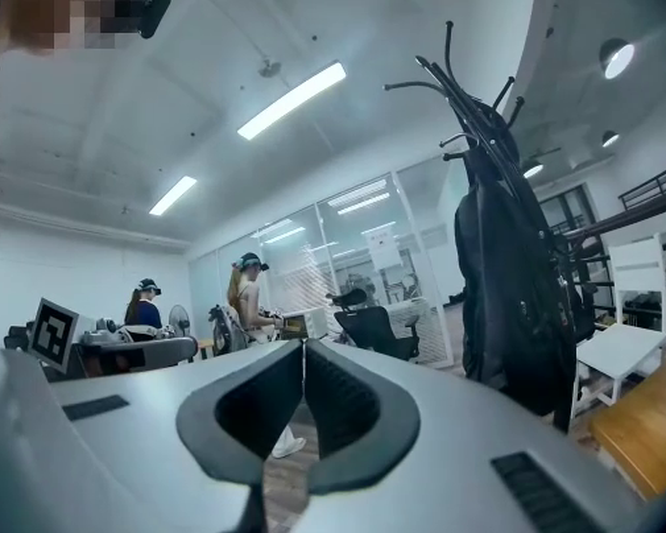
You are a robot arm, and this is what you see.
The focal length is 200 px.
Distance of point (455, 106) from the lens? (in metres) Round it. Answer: approximately 0.4m
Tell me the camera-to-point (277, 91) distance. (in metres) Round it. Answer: approximately 2.0m
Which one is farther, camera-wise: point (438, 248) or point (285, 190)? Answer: point (285, 190)
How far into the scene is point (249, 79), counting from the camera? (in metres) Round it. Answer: approximately 1.7m
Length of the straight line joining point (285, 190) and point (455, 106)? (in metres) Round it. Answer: approximately 2.8m
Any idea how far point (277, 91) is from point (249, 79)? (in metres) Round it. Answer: approximately 0.4m
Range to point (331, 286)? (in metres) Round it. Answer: approximately 2.6m
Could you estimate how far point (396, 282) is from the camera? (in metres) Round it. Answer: approximately 2.3m
